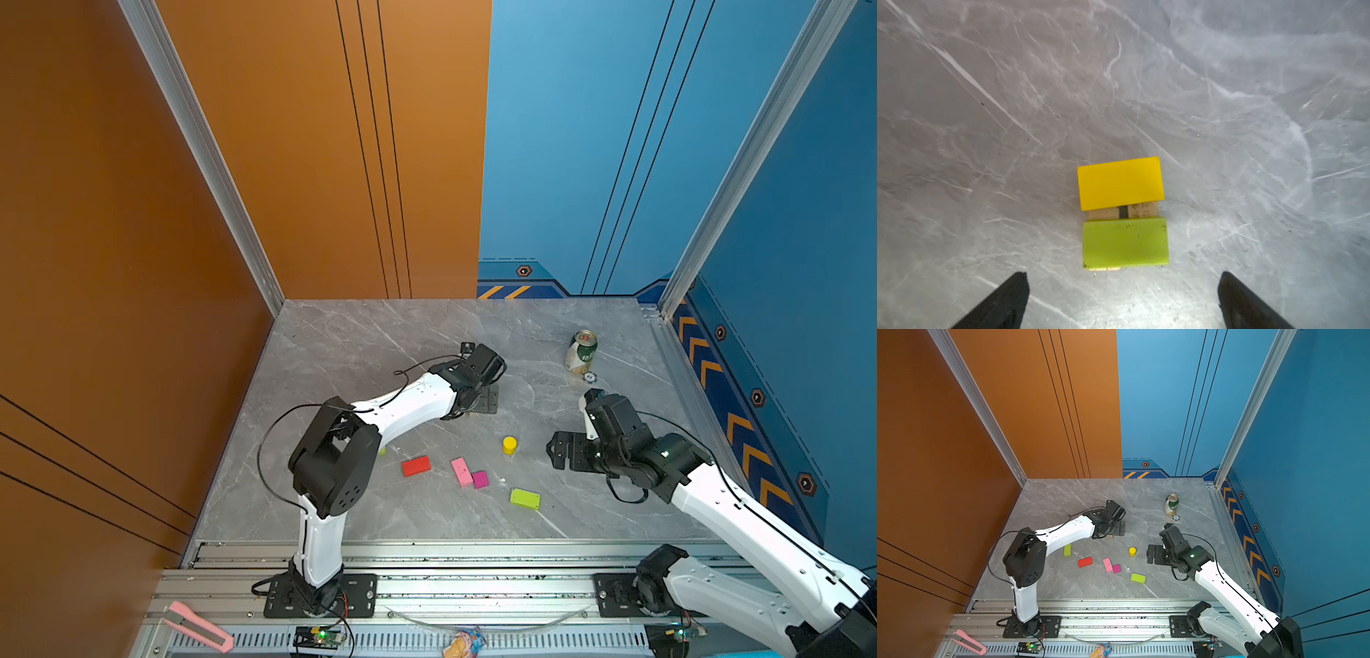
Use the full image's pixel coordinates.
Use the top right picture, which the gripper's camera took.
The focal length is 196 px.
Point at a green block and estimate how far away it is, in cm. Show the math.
Position in the image: (1125, 245)
Edge pixels: (1082, 246), (1168, 241)
Size in pixels = √((1168 - 1082)² + (246 - 241)²) = 86 px
Actual size ≈ 6.1 cm
Distance from the camera = focal length · actual size / size in pixels = 196 · 6.1 / 86 = 13.9 cm
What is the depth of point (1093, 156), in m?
0.173
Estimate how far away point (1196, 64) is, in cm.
18.2
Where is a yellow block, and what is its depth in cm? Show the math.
Position in the image: (1120, 183)
Edge pixels: (1079, 189), (1162, 178)
Size in pixels = √((1162 - 1079)² + (189 - 178)²) = 84 px
Actual size ≈ 6.1 cm
Distance from the camera = focal length · actual size / size in pixels = 196 · 6.1 / 84 = 14.2 cm
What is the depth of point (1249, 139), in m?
0.177
